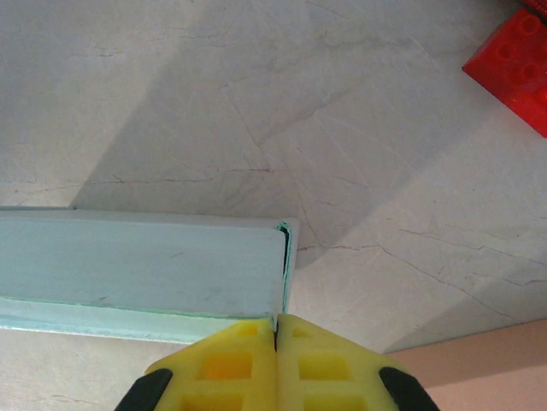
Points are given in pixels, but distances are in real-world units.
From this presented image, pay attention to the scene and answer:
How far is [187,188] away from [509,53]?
0.634ft

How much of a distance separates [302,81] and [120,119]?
0.12 m

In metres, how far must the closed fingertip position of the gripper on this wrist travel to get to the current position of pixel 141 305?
0.05

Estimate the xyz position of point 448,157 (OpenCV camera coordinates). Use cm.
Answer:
(10.6, -2.9, 19.8)

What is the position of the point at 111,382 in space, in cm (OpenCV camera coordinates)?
(-11.2, 12.4, 23.5)

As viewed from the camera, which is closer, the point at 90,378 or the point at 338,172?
the point at 338,172

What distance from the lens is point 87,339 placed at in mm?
233

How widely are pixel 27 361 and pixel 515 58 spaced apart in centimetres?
36.1

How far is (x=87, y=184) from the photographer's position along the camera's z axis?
22.2 centimetres

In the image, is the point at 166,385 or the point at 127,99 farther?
the point at 127,99

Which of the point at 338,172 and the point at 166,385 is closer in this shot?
the point at 166,385

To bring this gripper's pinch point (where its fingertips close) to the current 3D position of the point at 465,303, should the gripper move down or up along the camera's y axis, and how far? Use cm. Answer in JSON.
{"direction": "down", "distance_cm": 2.5}

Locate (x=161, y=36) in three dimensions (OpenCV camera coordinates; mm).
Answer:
(-67, -106, 207)

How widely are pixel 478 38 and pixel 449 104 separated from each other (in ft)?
0.13

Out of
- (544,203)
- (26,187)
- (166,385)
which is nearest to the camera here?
(166,385)

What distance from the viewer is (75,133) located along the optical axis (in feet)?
0.72

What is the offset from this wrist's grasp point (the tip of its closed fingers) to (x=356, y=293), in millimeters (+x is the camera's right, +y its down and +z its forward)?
(54, 20, 119)

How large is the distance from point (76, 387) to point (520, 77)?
0.34 m

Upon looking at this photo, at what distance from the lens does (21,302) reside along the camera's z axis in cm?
11.7

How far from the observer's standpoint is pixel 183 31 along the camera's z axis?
8.10 inches

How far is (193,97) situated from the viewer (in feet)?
0.69

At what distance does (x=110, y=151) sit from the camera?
0.22 m

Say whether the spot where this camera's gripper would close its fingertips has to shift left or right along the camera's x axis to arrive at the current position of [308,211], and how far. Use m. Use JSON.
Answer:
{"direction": "right", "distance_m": 0.023}

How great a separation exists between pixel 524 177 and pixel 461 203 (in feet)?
0.12

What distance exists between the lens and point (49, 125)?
0.22 m

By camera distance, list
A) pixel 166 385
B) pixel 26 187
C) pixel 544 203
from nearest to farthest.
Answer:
pixel 166 385
pixel 544 203
pixel 26 187

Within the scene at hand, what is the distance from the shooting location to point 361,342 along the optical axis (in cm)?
21.4
